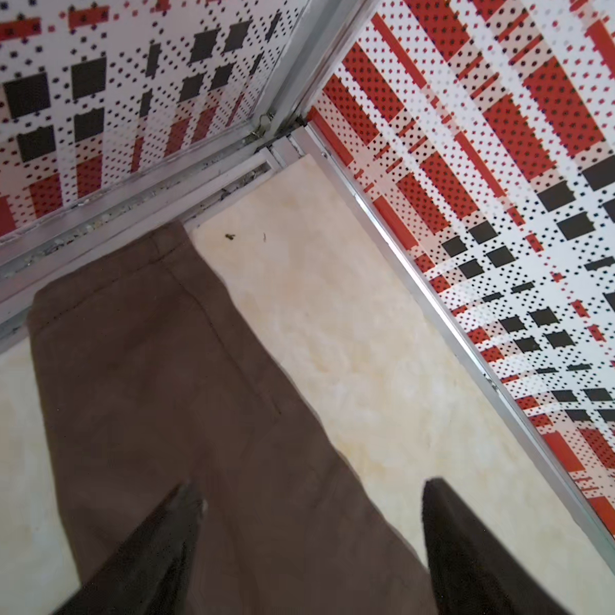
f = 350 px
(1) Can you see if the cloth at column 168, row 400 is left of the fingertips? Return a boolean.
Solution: true
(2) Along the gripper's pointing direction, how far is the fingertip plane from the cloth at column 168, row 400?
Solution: 10.5 cm
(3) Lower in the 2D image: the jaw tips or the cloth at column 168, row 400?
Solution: the jaw tips
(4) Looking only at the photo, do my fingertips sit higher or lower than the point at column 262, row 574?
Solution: higher
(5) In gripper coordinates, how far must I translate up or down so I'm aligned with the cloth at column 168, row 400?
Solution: 5.9 cm down
